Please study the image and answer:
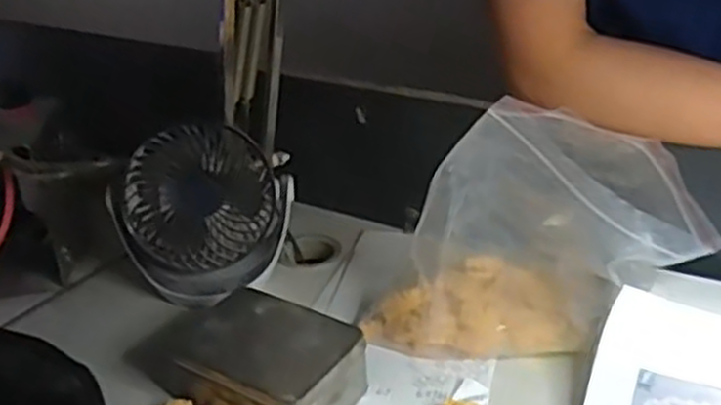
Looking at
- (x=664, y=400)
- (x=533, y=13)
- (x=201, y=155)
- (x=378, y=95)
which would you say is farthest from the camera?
(x=378, y=95)

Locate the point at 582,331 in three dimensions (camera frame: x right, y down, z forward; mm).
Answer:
(176, 102, 612)

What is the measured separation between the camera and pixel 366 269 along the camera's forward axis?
0.74 metres

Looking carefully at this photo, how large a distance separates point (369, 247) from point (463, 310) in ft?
0.51

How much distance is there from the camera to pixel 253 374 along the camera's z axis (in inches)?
21.34

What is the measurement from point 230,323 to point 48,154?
10.29 inches

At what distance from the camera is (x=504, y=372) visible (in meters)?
0.60

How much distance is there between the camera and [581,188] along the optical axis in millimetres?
488

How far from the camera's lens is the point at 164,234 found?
0.68 meters

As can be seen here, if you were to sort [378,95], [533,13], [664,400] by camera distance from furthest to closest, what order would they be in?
[378,95]
[533,13]
[664,400]

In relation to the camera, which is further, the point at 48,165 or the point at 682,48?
the point at 48,165

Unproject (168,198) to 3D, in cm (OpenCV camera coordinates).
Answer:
(-16.9, -0.4, 68.3)

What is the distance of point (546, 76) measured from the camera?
599 mm

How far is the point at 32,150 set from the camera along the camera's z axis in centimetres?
66.3

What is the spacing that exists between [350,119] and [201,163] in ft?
0.53

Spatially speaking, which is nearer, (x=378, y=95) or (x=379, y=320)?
(x=379, y=320)

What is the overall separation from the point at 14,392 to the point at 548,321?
0.41 m

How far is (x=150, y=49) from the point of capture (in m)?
1.14

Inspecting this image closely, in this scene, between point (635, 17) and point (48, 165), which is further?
point (48, 165)

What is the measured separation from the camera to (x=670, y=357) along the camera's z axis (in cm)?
53.8

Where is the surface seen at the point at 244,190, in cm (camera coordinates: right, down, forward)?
(-10.5, -1.1, 70.1)

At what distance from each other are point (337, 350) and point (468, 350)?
0.12m

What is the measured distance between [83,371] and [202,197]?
7.60 inches
